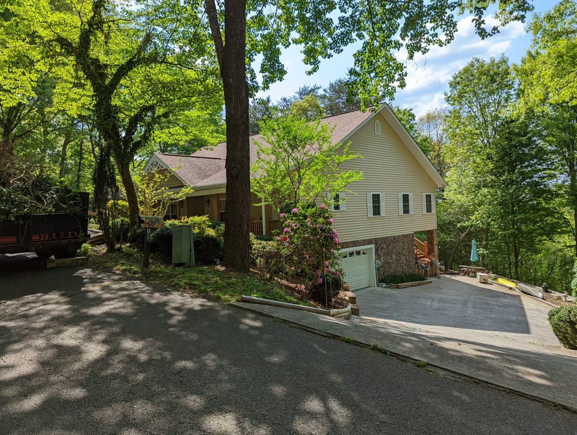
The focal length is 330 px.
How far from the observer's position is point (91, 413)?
2.50m

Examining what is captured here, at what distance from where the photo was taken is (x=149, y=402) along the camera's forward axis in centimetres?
265

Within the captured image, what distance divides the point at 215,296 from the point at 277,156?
732 cm

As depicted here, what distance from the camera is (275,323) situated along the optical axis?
4.49 metres

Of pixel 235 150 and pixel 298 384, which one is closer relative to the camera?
pixel 298 384

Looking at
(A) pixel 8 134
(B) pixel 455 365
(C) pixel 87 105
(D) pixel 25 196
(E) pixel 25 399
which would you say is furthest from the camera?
(A) pixel 8 134

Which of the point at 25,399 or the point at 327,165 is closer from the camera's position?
the point at 25,399

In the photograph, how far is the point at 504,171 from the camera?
2126 cm

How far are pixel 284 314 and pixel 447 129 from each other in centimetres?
2602

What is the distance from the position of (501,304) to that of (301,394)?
13.8 metres

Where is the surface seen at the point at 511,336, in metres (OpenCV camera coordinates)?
(5.33, 2.85, 7.82)

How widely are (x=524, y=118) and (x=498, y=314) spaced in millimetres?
14877

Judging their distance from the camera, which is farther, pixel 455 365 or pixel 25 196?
pixel 25 196

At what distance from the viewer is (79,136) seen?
816 inches

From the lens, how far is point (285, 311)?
5159 millimetres

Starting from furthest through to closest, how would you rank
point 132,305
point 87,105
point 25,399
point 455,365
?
point 87,105 > point 132,305 > point 455,365 > point 25,399

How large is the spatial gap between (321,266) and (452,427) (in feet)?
18.0

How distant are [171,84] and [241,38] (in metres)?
5.06

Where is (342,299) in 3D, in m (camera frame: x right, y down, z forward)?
(1.49, 2.27, 9.00)

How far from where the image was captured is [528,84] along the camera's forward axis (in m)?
11.7

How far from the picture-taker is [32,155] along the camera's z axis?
8.67 m

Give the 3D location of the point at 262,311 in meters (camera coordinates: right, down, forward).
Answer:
(-0.40, 1.42, 4.92)

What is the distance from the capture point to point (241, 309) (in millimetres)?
5055
